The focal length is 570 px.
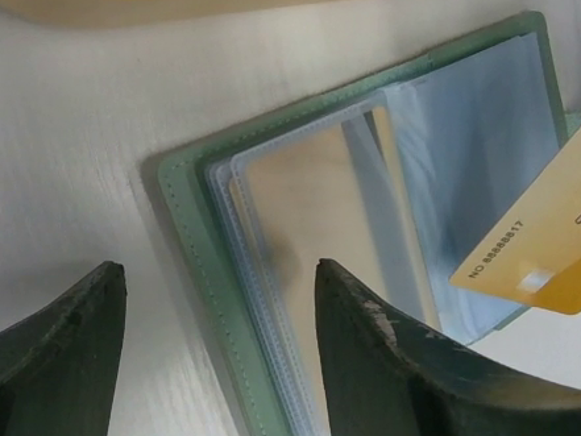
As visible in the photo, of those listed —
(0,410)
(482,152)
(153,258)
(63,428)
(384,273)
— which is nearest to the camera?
(0,410)

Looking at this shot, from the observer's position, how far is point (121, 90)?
5.63 inches

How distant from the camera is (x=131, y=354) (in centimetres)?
15.1

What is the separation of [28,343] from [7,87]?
0.232 feet

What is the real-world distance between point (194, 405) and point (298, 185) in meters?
0.07

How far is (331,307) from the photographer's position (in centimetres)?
12.6

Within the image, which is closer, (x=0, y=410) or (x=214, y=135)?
(x=0, y=410)

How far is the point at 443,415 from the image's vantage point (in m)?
0.07

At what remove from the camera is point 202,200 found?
154 millimetres

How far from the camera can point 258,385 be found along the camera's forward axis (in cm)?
16.8

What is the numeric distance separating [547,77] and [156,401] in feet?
0.59

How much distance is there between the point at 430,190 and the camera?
0.620 ft

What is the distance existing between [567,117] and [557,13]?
4.0cm

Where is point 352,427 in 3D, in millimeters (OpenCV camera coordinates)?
(11, 39, 108)

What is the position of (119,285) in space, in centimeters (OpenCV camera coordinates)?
(-4.2, 1.6, 13.5)

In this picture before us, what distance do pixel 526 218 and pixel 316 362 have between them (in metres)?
0.07

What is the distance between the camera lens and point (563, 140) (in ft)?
0.75

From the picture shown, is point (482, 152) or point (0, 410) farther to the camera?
point (482, 152)

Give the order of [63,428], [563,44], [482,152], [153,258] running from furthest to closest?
[563,44]
[482,152]
[153,258]
[63,428]

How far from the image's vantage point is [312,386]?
172 mm

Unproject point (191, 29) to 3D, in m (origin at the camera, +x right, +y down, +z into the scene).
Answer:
(-0.027, -0.051, 0.151)
